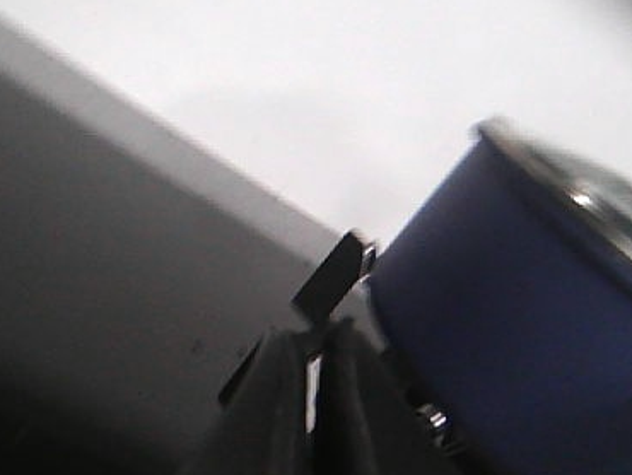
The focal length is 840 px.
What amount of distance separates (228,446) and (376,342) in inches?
16.01

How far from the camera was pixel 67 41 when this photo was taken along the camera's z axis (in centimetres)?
54.5

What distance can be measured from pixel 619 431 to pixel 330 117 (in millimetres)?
338

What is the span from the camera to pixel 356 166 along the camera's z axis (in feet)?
1.99

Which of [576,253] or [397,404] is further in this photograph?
[576,253]

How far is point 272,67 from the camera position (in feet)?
1.86

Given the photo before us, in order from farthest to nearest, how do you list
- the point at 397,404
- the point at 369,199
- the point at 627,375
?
1. the point at 369,199
2. the point at 627,375
3. the point at 397,404

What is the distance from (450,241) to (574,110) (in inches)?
12.74

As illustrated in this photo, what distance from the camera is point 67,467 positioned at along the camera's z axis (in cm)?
27.1

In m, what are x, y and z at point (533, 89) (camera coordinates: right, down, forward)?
(0.157, -0.106, 0.598)

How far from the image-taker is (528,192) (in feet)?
1.00

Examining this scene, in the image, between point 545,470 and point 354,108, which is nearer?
point 545,470

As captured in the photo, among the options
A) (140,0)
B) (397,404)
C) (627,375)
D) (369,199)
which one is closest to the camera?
(397,404)

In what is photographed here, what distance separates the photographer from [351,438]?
0.09 metres

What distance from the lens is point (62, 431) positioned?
28.1cm

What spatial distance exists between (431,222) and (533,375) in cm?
7.4

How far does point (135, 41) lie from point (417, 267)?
0.979 feet

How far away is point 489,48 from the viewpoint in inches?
22.84

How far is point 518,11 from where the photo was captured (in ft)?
1.87

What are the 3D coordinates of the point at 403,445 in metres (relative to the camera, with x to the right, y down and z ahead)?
(0.009, 0.020, 0.086)

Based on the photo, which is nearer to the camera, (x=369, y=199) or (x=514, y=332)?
(x=514, y=332)

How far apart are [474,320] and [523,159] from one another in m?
0.06

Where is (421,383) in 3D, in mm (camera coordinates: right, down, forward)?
(40, 55, 330)
